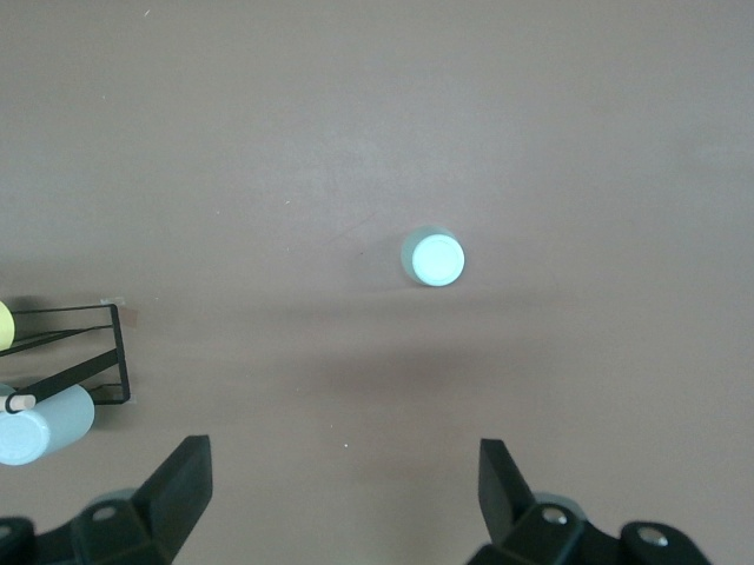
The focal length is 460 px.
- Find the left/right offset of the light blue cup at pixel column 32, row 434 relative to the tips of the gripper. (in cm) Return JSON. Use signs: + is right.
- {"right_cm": -32.6}
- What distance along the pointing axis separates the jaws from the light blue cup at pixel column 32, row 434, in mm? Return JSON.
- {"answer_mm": 268}
